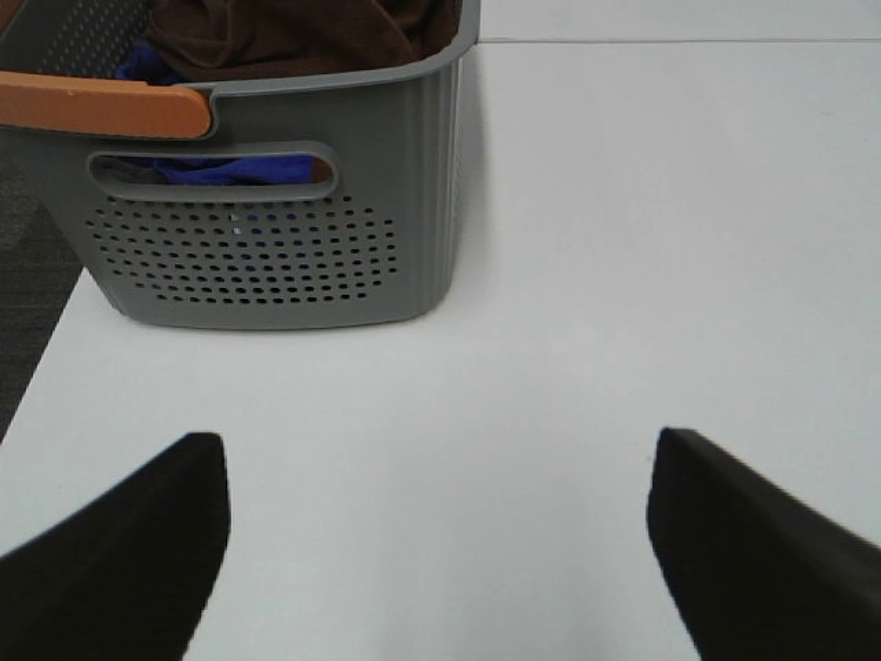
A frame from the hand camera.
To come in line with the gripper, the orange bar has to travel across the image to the right.
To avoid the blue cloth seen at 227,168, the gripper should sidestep right.
